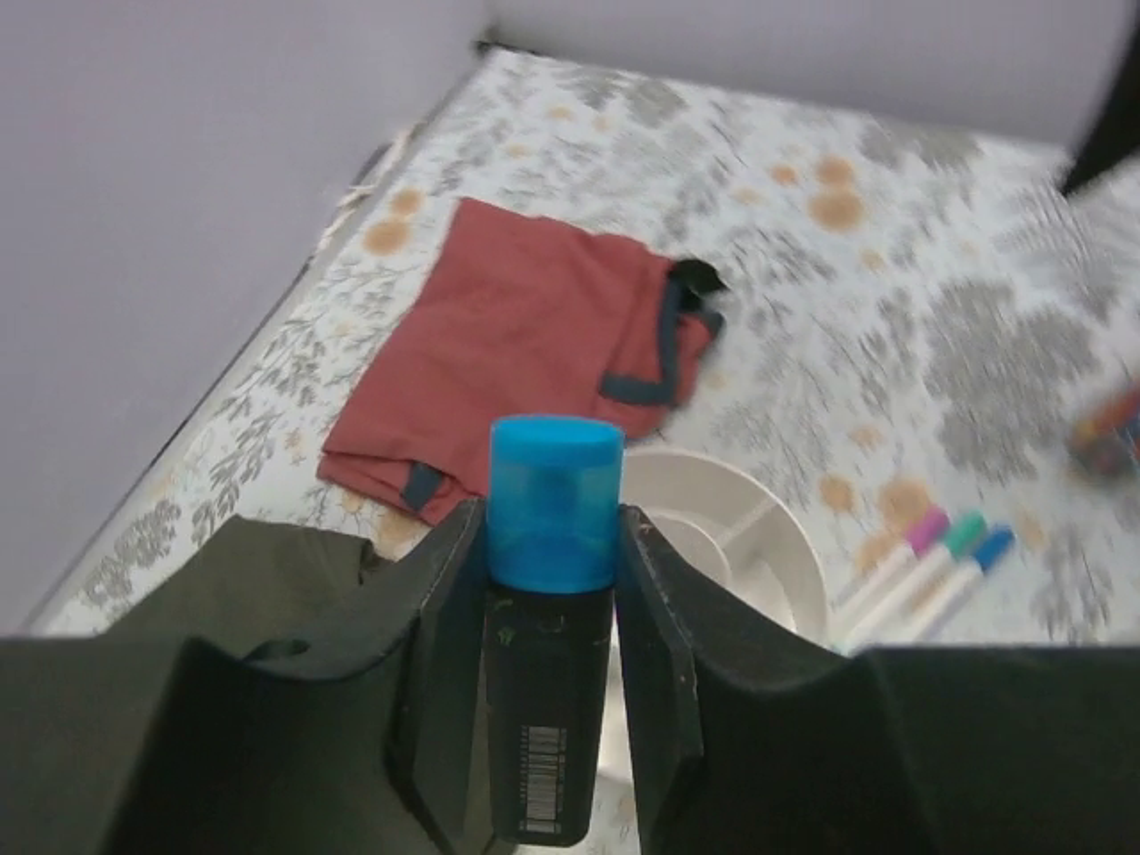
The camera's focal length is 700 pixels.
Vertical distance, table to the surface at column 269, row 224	3.3 cm.
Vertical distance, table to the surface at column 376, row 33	7.9 cm.
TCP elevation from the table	26.4 cm.
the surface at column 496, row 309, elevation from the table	3.6 cm.
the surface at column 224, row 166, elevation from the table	9.4 cm.
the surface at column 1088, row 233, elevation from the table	0.0 cm.
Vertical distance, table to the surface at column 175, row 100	15.1 cm.
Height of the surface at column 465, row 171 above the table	0.0 cm.
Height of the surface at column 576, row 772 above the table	24.1 cm.
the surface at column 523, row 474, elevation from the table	28.7 cm.
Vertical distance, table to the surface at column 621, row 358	2.0 cm.
